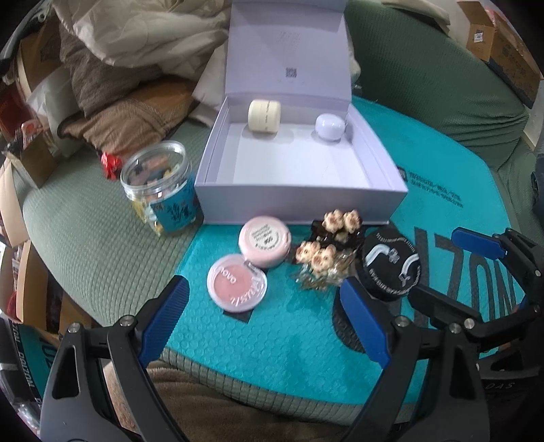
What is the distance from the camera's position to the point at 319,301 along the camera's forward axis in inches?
7.00

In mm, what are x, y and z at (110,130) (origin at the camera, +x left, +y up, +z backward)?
(265, 150, -261)

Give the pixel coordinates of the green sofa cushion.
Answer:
(85,238)

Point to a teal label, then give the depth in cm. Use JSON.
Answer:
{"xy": [176, 208], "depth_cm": 19.1}

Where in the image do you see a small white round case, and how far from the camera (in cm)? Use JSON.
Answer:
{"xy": [328, 125], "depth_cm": 29.0}

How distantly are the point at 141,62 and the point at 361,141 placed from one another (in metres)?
0.382

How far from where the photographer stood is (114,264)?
0.192m

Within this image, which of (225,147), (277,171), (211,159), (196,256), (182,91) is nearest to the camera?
(196,256)

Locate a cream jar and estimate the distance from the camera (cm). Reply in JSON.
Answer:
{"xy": [264, 114], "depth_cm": 28.3}

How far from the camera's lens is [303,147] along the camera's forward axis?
0.989 ft

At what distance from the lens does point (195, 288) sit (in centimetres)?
18.0

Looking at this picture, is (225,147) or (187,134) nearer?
(225,147)

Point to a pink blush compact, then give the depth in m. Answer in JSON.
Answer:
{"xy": [237, 287], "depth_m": 0.175}

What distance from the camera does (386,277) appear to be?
140 mm

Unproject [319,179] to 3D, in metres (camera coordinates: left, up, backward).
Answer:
(-0.070, 0.051, -0.262)

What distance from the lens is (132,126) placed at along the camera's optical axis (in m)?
0.271

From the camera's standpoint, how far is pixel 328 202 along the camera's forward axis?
195 millimetres

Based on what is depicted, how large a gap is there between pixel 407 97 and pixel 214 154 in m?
0.556

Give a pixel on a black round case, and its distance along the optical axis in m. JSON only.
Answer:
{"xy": [390, 267], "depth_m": 0.145}

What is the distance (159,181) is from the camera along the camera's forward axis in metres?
0.163

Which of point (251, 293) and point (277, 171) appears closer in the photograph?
point (251, 293)

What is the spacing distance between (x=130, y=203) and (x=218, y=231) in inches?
5.58

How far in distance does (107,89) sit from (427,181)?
585 mm
